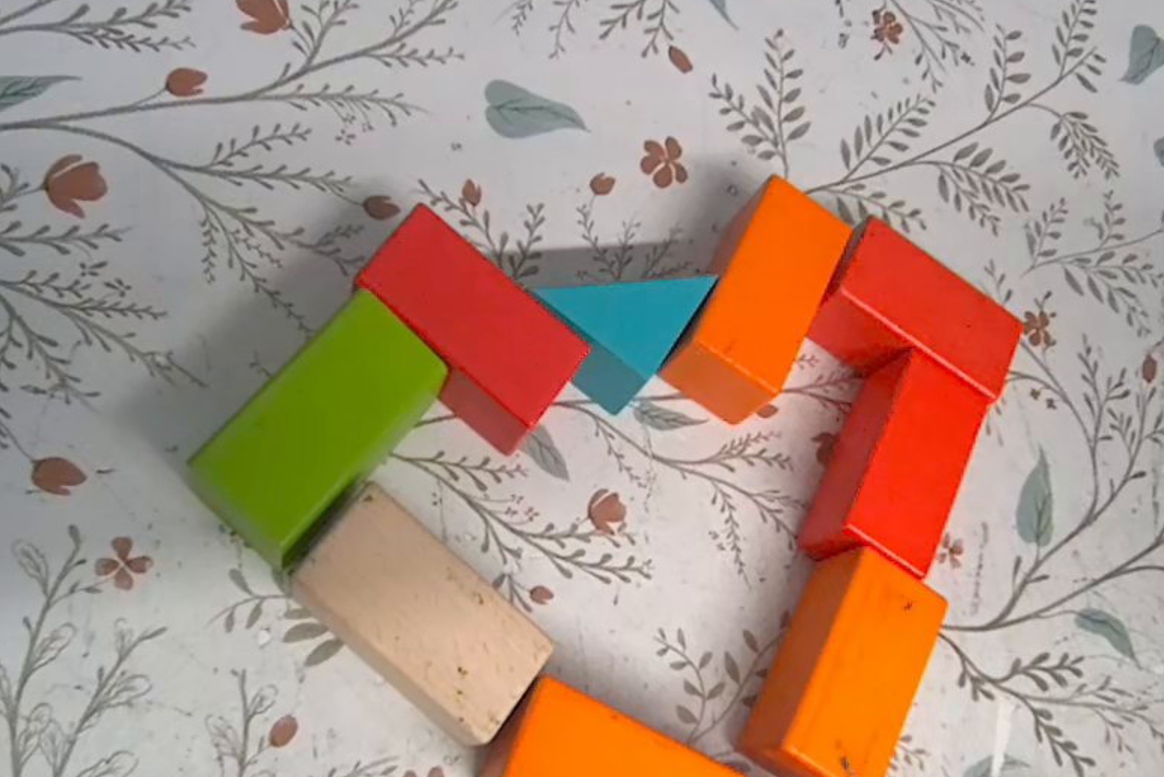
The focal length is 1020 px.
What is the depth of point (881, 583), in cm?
27.9
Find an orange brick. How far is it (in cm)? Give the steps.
Pixel: (861, 632)
Opposite edges: (781, 645), (912, 701)
Apparent size = sqrt((912 - 781)^2 + (701 - 645)^2) = 142 px
Actual size: about 3.7 cm
Depth = focal length * actual size / apparent size = 1020 * 3.7 / 142 = 26.6 cm
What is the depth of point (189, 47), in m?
0.286
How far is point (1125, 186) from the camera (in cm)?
37.8
